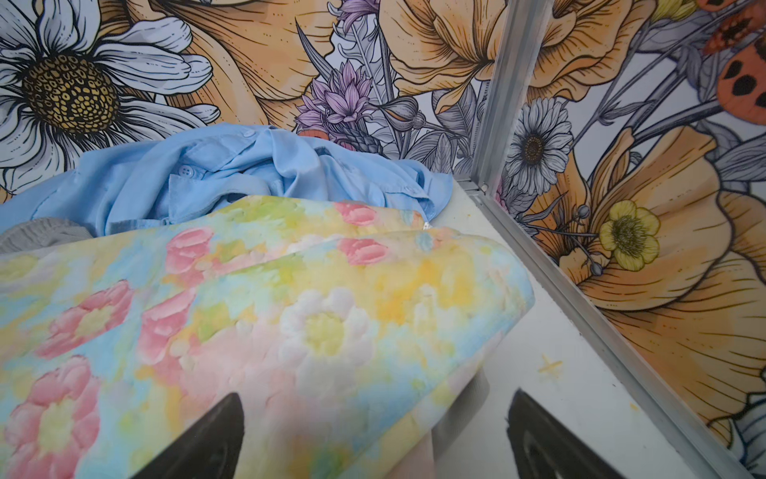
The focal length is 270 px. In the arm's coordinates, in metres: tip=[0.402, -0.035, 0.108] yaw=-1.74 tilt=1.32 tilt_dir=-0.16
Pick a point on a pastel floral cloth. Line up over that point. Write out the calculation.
Pastel floral cloth: at (339, 313)
Spot straight below the gripper: (373, 438)
Offset right in the picture ≈ -0.018 m
Offset up in the picture ≈ 0.051 m
Picture right, in the arm's axes = (cos(yaw), sin(yaw)) = (cos(-1.74), sin(-1.74)) = (-0.168, -0.986)
Picture up, in the arm's axes = (-sin(yaw), cos(yaw)) = (0.986, -0.168)
Move = offset right × picture right + offset up × picture up = -0.018 × (-0.168, -0.986) + 0.051 × (0.986, -0.168) = (0.053, 0.009) m
Target = tip + move = (0.402, -0.035) + (0.053, 0.009) = (0.455, -0.026) m
Length of the move = √(0.053² + 0.009²) = 0.054 m
Lined up already (within 0.02 m)? 0.054 ≥ 0.02, so no
